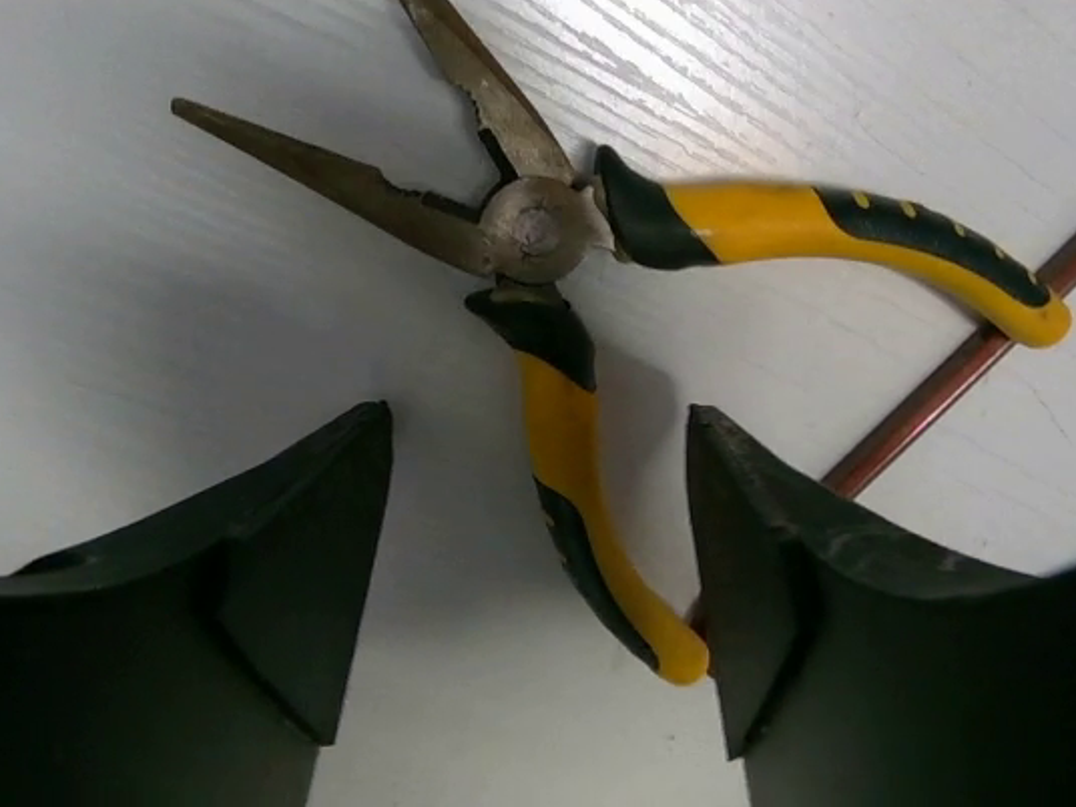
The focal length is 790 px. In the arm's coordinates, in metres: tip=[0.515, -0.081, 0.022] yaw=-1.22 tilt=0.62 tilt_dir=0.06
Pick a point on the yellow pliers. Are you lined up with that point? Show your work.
Yellow pliers: at (534, 225)
Going straight down, the gripper lands at: (534, 421)
Gap right in the picture ≈ 0.000 m
Gap up in the picture ≈ 0.037 m
Picture right, in the arm's axes = (cos(yaw), sin(yaw)) = (cos(-1.22), sin(-1.22)) = (0.344, -0.939)
Picture up, in the arm's axes = (-sin(yaw), cos(yaw)) = (0.939, 0.344)
Move = gap right × picture right + gap up × picture up = 0.000 × (0.344, -0.939) + 0.037 × (0.939, 0.344) = (0.035, 0.013) m
Goal = tip + move = (0.515, -0.081) + (0.035, 0.013) = (0.550, -0.068) m
Distance to move = √(0.035² + 0.013²) = 0.037 m
Lined up (within 0.02 m)? 0.037 ≥ 0.02, so no
